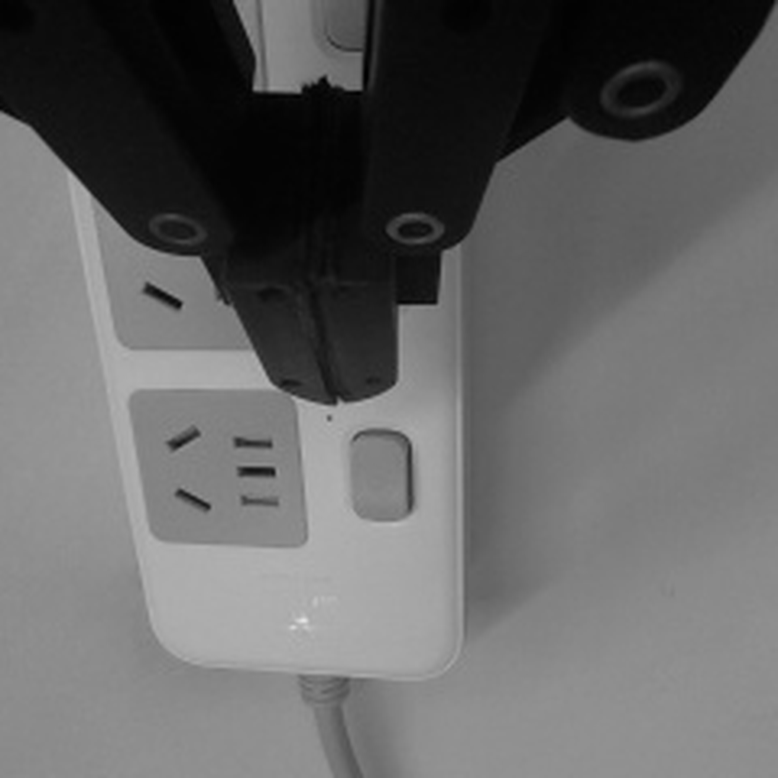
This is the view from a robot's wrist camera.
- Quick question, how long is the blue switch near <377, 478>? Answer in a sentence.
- At its longest, the blue switch near <377, 478> measures roughly 1.9 cm.
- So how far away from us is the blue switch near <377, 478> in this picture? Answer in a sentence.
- Judging by eye, the blue switch near <377, 478> is 13.6 cm from the camera.
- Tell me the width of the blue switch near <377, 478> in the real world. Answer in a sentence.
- A grasp on the blue switch near <377, 478> requires a jaw opening of about 1.1 cm.
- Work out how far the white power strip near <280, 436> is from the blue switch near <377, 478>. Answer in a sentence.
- The real-world distance between the white power strip near <280, 436> and the blue switch near <377, 478> is approximately 2.1 cm.
